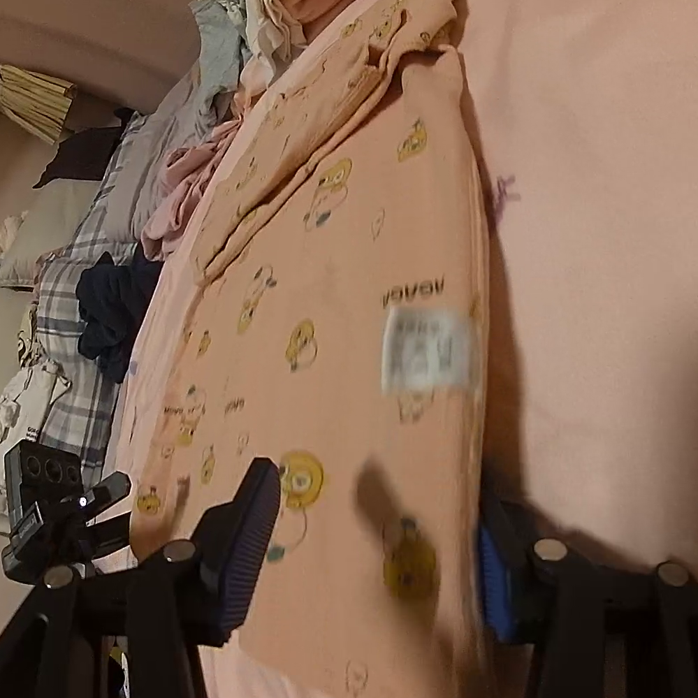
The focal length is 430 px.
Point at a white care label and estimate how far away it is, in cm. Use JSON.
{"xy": [429, 351], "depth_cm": 12.7}
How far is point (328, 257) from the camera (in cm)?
20.3
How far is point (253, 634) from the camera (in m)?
0.154
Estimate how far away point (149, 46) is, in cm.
108.0
